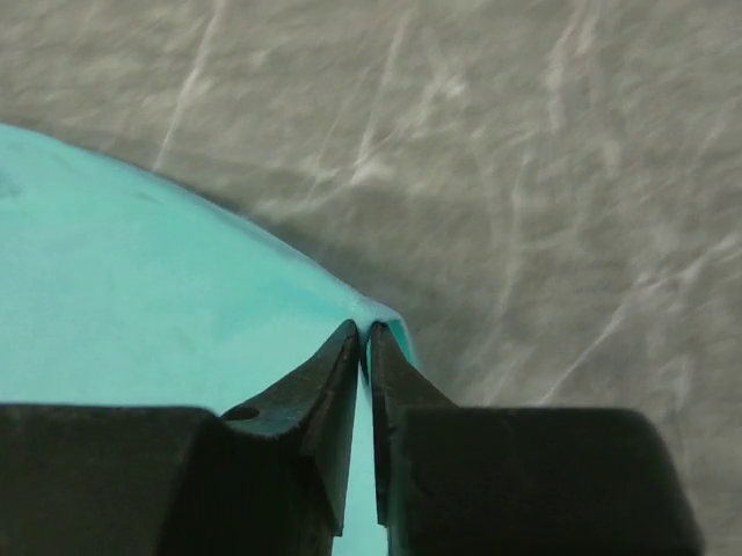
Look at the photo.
Only counting the approach direction, the teal t-shirt at (x=145, y=295) is forward of the fingertip plane by 8 cm.
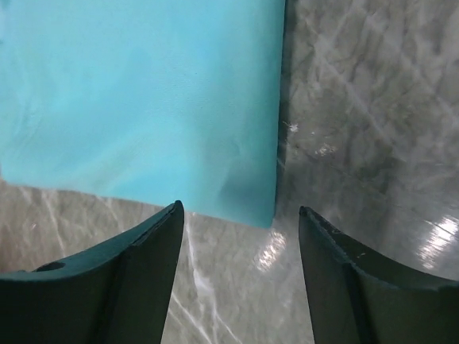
Only counting the approach direction, the cloth at (x=140, y=88) is forward of the fingertip plane by 8 cm.
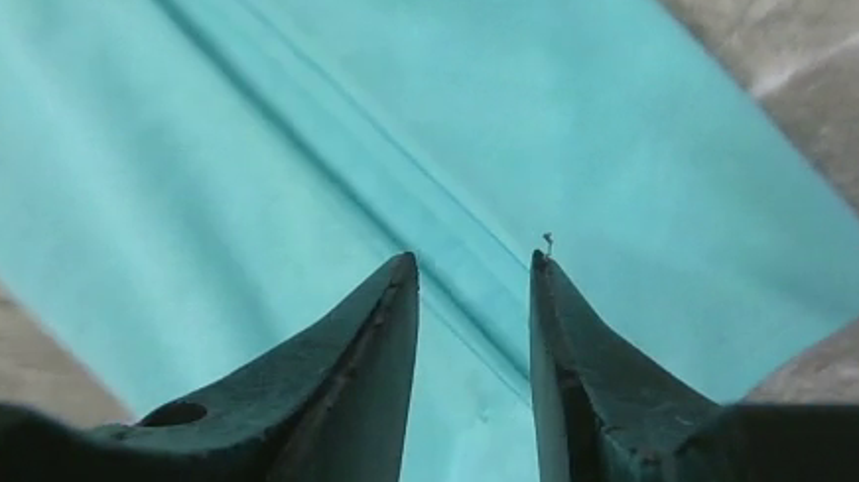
Only counting the approach direction, the cloth at (x=221, y=30) is forward of the fingertip plane by 12 cm.
